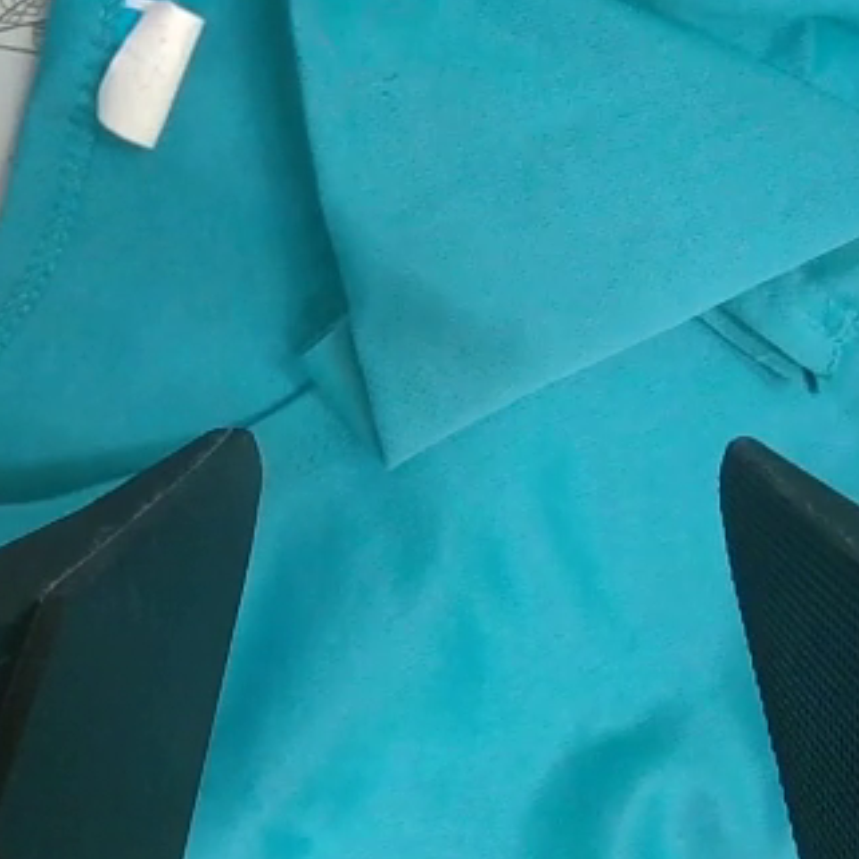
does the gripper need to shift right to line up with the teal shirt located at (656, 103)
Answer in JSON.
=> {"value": true}
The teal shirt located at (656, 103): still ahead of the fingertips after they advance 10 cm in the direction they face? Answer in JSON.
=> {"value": false}
